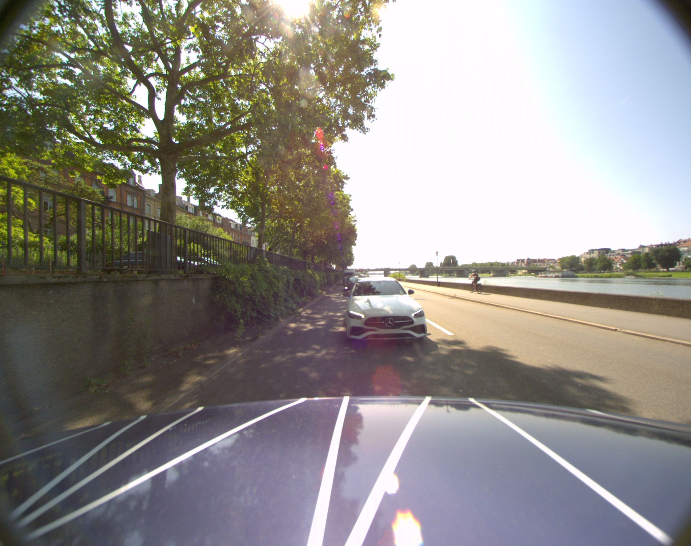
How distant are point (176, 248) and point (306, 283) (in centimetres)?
1061

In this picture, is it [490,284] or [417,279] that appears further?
[417,279]

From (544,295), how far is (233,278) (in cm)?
1442

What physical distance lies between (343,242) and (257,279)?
28402 mm

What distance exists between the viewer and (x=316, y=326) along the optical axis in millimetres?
8066

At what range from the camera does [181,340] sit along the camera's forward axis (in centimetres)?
474

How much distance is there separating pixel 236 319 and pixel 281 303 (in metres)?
4.59

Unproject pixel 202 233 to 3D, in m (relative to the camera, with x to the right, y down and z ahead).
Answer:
(-24.95, -7.31, 41.91)

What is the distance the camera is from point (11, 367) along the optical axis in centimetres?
239

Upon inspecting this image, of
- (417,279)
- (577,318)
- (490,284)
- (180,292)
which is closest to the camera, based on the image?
(180,292)

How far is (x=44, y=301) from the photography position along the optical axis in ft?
8.74

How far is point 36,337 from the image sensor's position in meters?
2.59

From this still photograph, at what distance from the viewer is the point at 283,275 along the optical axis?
1099cm

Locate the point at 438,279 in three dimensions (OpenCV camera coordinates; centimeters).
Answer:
(1026, 47, 2725)

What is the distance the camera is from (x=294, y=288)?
44.0 feet

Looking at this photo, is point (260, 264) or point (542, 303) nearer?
point (260, 264)

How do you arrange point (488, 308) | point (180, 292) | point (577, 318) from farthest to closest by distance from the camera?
point (488, 308)
point (577, 318)
point (180, 292)

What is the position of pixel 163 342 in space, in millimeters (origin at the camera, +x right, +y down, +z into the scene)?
(-3261, 1196, 4325)

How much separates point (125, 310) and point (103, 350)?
23.9 inches

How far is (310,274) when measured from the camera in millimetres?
17748

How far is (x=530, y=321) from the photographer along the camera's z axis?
838cm

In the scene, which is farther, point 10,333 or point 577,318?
point 577,318

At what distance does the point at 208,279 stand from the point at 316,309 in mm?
6691
